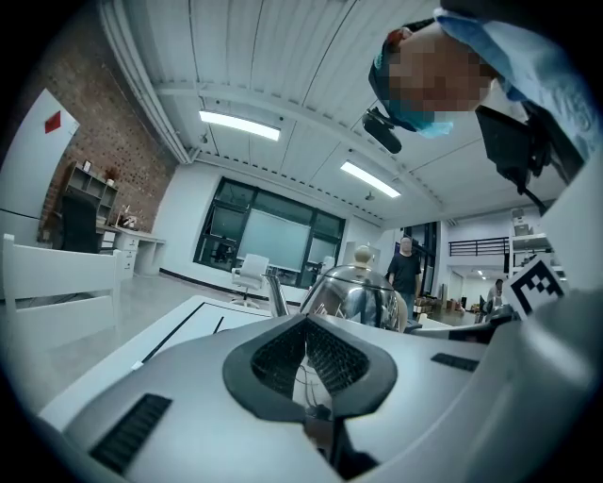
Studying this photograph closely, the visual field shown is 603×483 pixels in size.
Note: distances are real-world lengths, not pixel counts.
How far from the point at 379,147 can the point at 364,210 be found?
2.387 metres

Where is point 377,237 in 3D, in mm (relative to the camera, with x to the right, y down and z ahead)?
(2326, -185, 4251)

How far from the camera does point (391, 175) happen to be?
7.481ft

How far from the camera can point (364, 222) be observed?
4.135 metres

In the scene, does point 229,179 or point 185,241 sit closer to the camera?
point 185,241

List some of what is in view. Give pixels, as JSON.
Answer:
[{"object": "kettle", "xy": [356, 294]}]

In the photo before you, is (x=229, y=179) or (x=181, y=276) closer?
(x=181, y=276)

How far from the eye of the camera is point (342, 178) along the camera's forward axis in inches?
112.26

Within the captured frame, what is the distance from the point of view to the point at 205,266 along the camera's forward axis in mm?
2758

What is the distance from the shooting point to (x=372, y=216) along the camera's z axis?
4.138m

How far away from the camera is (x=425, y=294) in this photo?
5.245 m

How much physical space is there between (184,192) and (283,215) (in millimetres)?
2493

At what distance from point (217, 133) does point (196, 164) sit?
1165 millimetres

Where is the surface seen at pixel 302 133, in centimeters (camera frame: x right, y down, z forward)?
(-2.4, -171.7, 190.7)

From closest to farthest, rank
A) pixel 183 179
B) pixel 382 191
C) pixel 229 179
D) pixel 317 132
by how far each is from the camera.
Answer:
pixel 317 132, pixel 382 191, pixel 183 179, pixel 229 179

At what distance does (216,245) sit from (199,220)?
0.706 m

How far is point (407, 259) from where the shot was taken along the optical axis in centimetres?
198.9

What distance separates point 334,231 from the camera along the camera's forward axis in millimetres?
4156
